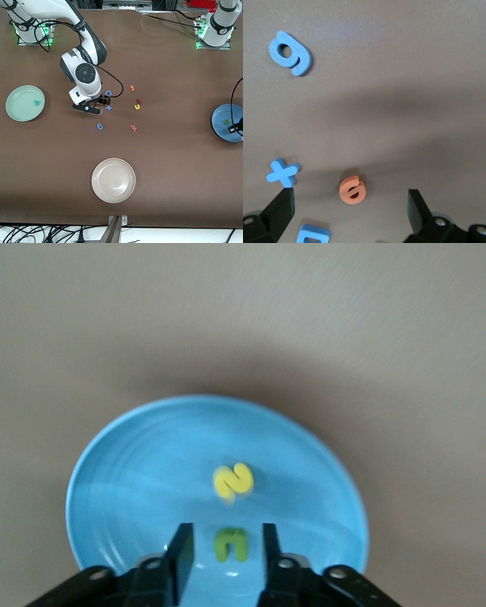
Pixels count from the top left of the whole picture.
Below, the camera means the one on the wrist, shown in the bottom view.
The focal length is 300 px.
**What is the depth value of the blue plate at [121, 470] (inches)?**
Around 7.7 in.

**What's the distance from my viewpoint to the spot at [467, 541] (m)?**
0.197 m, roughly.

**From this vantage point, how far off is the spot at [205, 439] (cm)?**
Roughly 18.7 cm from the viewpoint.

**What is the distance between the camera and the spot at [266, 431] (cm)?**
Estimated at 17.7 cm.

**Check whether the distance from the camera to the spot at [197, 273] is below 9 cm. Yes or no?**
No.

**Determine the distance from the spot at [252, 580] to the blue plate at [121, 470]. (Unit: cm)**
Looks like 12.4 cm.

